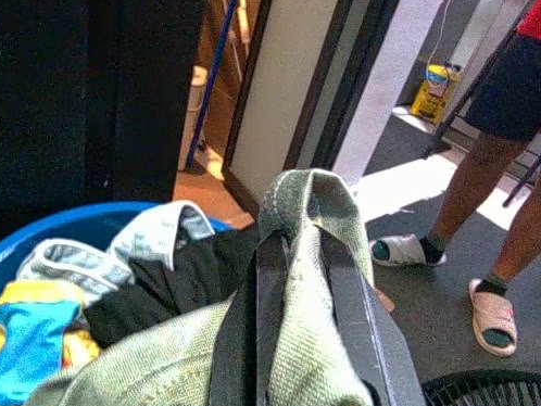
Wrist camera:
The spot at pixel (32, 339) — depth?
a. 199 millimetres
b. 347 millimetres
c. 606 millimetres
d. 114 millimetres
b

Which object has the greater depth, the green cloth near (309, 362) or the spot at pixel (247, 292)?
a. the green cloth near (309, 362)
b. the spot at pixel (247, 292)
b

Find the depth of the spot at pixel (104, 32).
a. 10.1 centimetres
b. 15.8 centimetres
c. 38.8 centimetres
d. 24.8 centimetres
c

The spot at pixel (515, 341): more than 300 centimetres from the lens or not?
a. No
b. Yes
a

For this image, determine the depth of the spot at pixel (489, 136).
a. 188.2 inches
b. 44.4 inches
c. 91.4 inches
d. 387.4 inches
b

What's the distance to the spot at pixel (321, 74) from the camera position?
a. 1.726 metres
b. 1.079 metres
b

